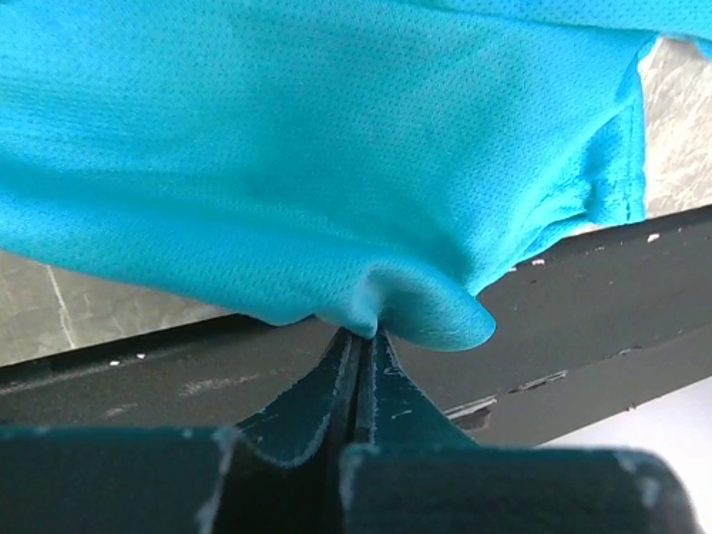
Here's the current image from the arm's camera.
- the point at (59, 363) depth from viewpoint (cm): 14
- depth to the point at (526, 50) (cm): 12
- the point at (473, 128) depth estimate (cm): 13
